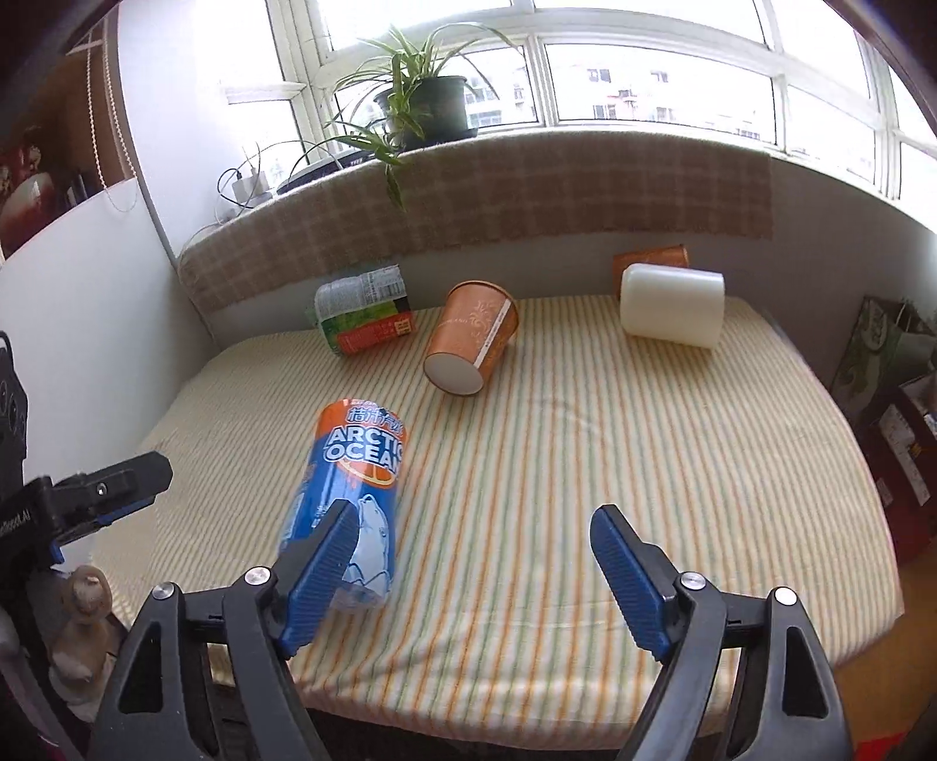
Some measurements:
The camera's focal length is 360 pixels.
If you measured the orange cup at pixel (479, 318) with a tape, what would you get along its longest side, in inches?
4.1 in
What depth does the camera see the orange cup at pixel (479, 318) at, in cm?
29.2 cm
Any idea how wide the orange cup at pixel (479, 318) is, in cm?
5.9 cm
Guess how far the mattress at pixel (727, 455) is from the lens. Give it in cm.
21.2 cm
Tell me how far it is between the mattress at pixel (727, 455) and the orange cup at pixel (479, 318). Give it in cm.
22.3 cm
